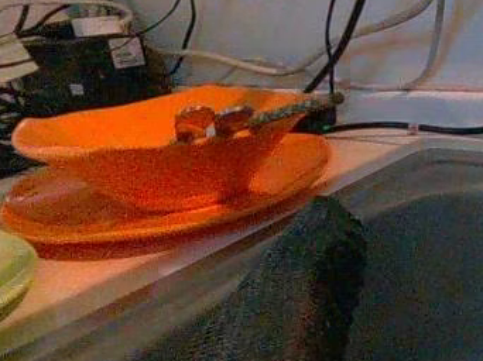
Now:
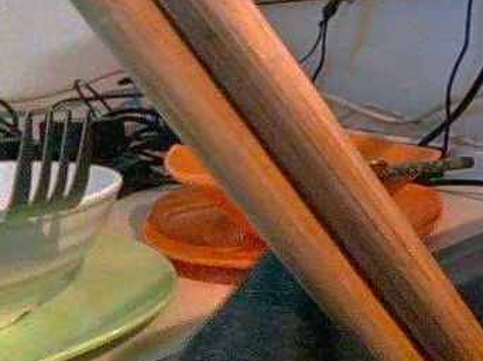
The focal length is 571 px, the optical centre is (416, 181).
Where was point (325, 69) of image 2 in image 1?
[199, 26]
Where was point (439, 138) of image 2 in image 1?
[324, 84]
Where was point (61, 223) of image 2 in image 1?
out of view
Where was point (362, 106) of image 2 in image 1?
[242, 61]
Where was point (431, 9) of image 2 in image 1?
out of view
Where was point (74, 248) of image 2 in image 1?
out of view
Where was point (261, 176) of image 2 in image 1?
moved
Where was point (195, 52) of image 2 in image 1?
moved
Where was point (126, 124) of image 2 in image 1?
out of view
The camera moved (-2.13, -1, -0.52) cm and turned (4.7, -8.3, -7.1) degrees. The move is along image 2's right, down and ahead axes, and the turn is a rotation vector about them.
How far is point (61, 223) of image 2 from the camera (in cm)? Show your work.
Same point in image 1: out of view, so can't triangulate
Depth by eye ≈ 25.2 cm
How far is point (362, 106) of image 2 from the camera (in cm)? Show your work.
Same point in image 1: (242, 61)
Lens distortion: small
With the camera's turn undone = (242, 61) rotated by (-4.7, 8.3, 7.1) degrees = (343, 97)
Parallax in x = 343 - 362 = -19 px
Pixels from centre = 343 - 416 = -73 px
Depth = (focal length · move right - pixels from centre · move ahead) / parallax = (571 · (-2.13) - (-73) · (-0.52)) / (-19) = (-1216.23 - 37.96) / (-19) = -1254.19 / (-19) = 66.0 cm
